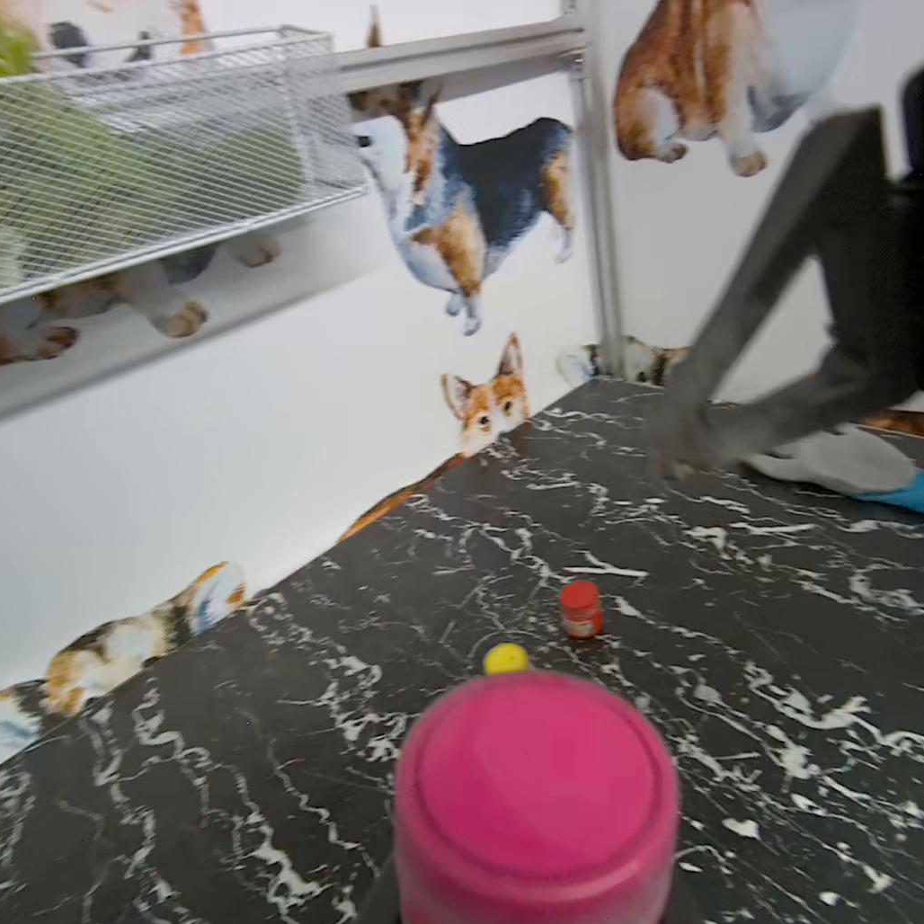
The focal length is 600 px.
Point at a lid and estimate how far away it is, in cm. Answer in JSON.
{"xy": [532, 747], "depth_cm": 6.9}
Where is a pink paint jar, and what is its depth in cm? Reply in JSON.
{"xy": [532, 867], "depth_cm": 5.9}
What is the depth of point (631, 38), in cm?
75.7
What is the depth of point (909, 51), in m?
0.582
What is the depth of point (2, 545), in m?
0.519
